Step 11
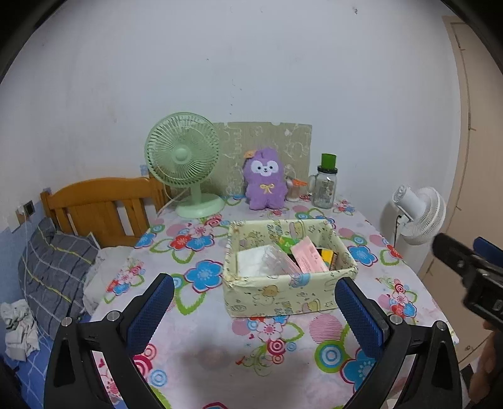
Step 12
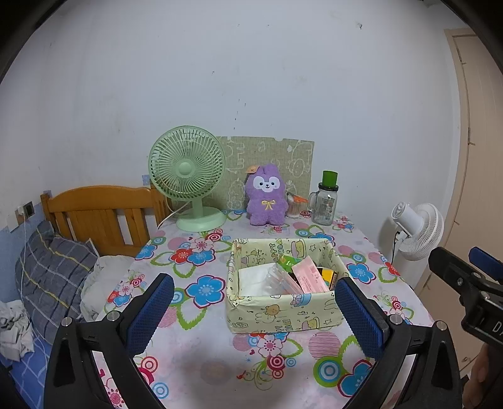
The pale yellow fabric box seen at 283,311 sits 24.8 centimeters from the camera.
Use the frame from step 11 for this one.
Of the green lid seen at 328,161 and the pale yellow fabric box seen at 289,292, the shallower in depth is the pale yellow fabric box.
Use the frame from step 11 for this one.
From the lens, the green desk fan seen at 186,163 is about 47.3 centimeters away.
